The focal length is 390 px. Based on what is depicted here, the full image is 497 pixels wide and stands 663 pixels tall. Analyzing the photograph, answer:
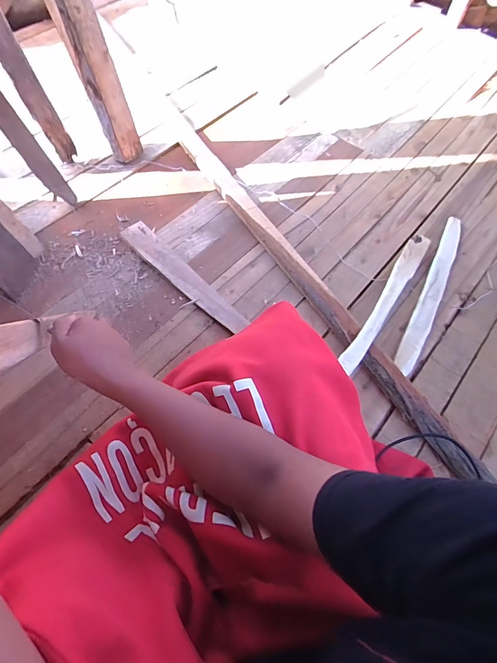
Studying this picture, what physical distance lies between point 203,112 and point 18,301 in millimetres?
759

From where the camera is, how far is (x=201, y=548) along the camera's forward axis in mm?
458

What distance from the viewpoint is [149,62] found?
123.9 cm

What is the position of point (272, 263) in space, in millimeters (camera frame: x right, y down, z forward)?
(56, -156, 885)

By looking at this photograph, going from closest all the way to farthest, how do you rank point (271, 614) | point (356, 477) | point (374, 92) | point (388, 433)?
point (356, 477) < point (271, 614) < point (388, 433) < point (374, 92)

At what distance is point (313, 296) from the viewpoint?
828 mm

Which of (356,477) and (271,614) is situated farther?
(271,614)

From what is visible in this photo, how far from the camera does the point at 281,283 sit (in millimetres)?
863

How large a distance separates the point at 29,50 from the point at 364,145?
43.46 inches

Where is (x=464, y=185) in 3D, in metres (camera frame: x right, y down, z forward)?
(0.582, -0.393, 1.040)

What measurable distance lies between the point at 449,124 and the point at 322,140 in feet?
1.326

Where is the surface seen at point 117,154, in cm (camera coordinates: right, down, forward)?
(-33.9, -45.8, 100.1)

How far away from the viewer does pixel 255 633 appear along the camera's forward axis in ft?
1.319

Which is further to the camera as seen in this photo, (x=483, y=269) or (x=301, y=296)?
(x=483, y=269)

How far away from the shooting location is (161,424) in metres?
0.469

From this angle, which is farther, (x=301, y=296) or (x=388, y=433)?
(x=301, y=296)

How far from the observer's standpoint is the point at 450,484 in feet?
0.943

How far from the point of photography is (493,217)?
1.008 meters

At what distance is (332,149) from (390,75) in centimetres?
46.7

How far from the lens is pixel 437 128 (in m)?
1.156

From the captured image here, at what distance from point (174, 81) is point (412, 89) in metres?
0.763

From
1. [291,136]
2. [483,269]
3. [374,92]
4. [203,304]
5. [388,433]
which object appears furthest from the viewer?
[374,92]

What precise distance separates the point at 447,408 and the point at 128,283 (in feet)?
2.318
